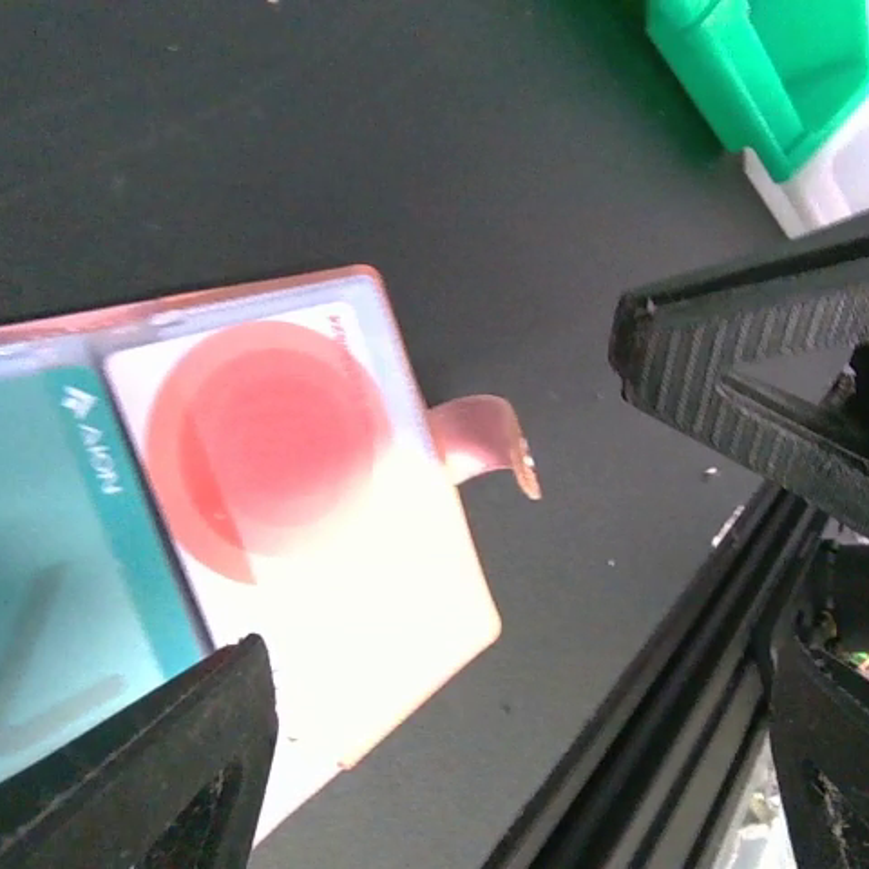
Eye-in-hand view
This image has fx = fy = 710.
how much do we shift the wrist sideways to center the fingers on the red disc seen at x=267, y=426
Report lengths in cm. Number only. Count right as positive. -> -5.1
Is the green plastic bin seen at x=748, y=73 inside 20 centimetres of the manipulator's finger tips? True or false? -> False
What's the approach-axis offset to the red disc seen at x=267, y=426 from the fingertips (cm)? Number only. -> 5.5
